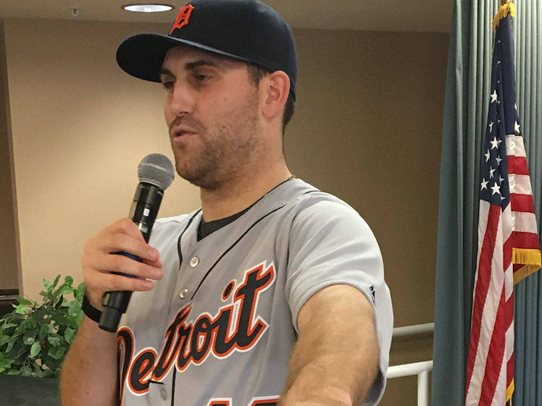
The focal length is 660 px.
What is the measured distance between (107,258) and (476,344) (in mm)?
2057

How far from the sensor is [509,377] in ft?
8.77

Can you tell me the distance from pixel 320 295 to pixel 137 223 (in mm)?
331

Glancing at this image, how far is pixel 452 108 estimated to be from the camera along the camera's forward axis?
2.71 meters

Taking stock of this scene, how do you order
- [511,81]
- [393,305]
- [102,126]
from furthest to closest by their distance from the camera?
[393,305]
[102,126]
[511,81]

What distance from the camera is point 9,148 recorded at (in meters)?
4.22

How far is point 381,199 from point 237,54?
3.92 meters

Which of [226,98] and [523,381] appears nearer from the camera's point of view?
[226,98]

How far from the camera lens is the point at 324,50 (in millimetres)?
4632

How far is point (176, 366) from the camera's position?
3.06ft

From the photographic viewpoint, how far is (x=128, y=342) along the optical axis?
3.53ft

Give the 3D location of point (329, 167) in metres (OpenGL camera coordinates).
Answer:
(0.42, 0.25, -4.70)

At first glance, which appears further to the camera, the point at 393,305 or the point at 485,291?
the point at 393,305

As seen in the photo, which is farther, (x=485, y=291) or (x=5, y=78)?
(x=5, y=78)

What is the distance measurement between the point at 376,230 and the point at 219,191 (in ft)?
12.6

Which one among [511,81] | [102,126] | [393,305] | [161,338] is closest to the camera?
[161,338]

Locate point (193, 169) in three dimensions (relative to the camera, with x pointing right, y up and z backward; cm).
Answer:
(-12, 5, -106)

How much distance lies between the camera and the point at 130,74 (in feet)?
4.17

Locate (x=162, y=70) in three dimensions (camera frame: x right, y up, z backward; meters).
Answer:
(-0.18, 0.22, -1.12)

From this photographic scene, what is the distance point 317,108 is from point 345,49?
47 cm

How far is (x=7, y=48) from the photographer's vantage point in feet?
12.5

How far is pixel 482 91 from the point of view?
2704 millimetres

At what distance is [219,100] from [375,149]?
386 cm
